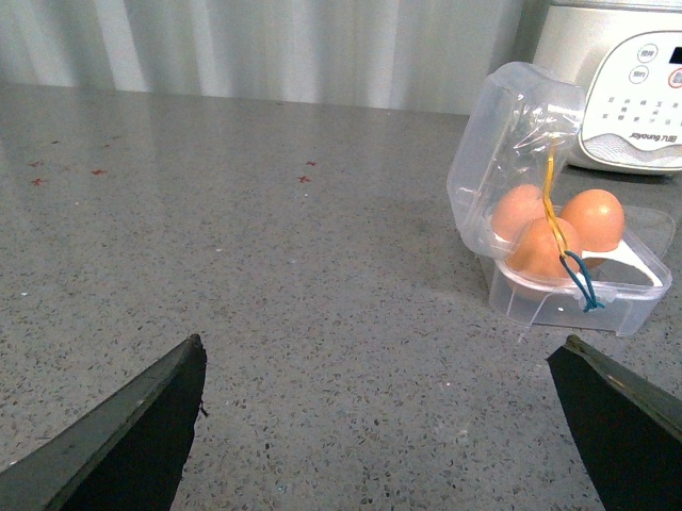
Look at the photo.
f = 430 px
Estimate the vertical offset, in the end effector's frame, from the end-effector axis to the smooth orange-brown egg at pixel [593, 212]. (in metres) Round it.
Down by 0.04 metres

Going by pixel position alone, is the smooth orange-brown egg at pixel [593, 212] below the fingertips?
No

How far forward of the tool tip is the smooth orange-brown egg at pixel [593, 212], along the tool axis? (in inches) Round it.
Approx. 7 inches

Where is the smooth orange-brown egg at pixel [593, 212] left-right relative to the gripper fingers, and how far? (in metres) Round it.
Right by 0.16 metres

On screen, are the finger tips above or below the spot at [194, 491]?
Above

